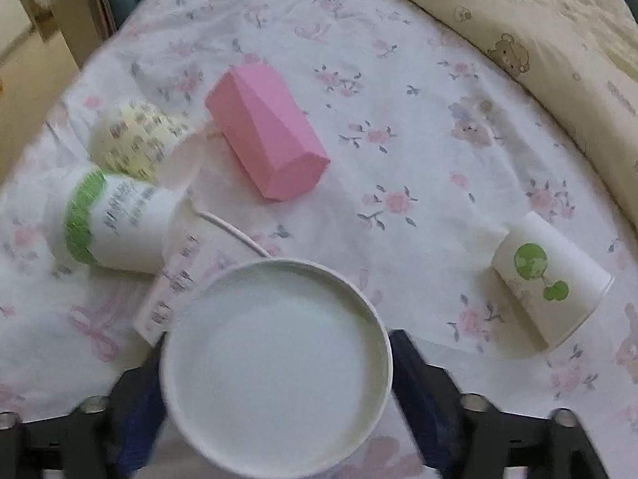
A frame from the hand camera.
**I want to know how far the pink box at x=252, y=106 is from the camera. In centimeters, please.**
Around 22.1 cm.

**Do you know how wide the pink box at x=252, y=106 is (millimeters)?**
Around 56 mm.

